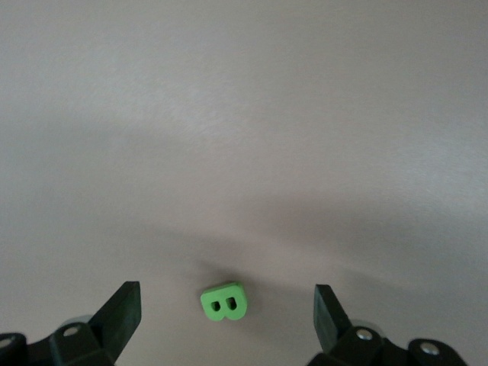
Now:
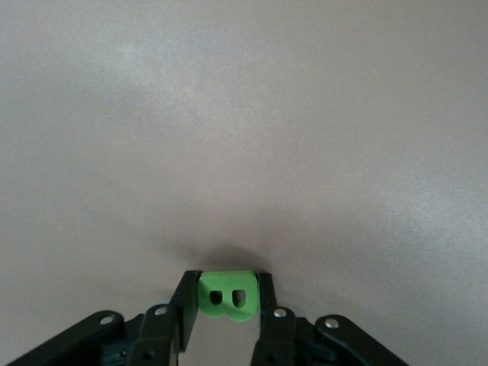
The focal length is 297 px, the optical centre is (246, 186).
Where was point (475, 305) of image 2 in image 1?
[393, 268]
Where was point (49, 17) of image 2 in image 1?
[55, 137]
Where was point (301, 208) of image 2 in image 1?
[250, 226]
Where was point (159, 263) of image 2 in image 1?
[164, 284]
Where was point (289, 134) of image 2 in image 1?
[228, 177]
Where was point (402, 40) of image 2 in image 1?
[290, 93]
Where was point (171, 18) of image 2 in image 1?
[131, 118]
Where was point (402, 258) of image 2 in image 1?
[331, 246]
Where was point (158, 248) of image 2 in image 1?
[161, 274]
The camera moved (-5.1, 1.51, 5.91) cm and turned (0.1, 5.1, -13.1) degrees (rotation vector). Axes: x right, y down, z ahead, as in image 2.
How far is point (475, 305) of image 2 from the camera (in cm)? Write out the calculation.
In image 1: (393, 268)
Lens distortion: small
Corrected for the turn = (393, 268) rotated by (-0.1, -5.1, 13.1) degrees = (340, 293)
Parallax in x = 340 - 475 = -135 px
Pixels from centre = 340 - 246 = 94 px
Depth = (focal length * move right - pixels from centre * move ahead) / parallax = (297 * (-5.1) - 94 * 5.91) / (-135) = (-1514.7 - 555.54) / (-135) = -2070.24 / (-135) = 15.3 cm
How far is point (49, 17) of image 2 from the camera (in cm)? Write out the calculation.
In image 1: (55, 137)
Lens distortion: small
Corrected for the turn = (55, 137) rotated by (-0.1, -5.1, 13.1) degrees = (33, 87)
Parallax in y = 87 - 17 = 70 px
Pixels from centre = 87 - 186 = -99 px
Depth = (focal length * move down - pixels from centre * move ahead) / parallax = (297 * 1.51 - (-99) * 5.91) / 70 = (448.47 - (-585.09)) / 70 = 1033.56 / 70 = 14.8 cm
